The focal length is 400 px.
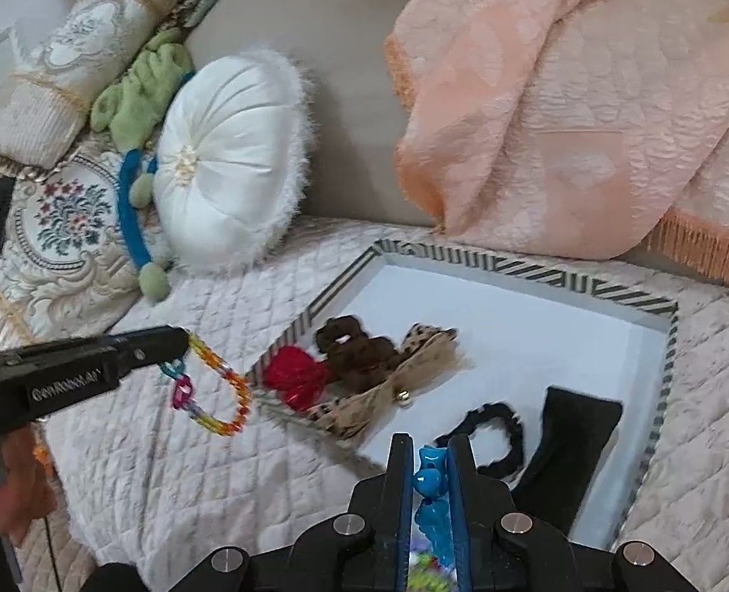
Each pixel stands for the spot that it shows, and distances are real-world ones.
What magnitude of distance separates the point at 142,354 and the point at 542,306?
1.080ft

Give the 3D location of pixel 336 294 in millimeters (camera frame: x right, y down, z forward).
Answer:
(-30, -2, 425)

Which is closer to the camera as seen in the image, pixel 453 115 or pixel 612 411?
pixel 612 411

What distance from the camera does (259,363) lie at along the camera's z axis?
1.192 ft

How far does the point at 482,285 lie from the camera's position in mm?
394

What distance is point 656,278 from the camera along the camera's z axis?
33.0 centimetres

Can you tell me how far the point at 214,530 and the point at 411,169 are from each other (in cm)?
42.4

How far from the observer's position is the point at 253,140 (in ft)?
1.68

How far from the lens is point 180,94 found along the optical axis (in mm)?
592

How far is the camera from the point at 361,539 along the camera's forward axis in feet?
0.23

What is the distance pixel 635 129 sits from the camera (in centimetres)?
27.2

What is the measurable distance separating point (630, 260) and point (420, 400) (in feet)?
0.89

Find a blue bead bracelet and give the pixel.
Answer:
(432, 479)

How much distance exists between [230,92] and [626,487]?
0.66 metres

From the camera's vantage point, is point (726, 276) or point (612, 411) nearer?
point (612, 411)

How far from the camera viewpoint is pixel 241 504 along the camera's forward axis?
0.29 meters

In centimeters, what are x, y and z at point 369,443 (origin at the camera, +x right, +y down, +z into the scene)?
(0.2, 11.5, 29.4)

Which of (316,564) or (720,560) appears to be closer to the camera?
(316,564)
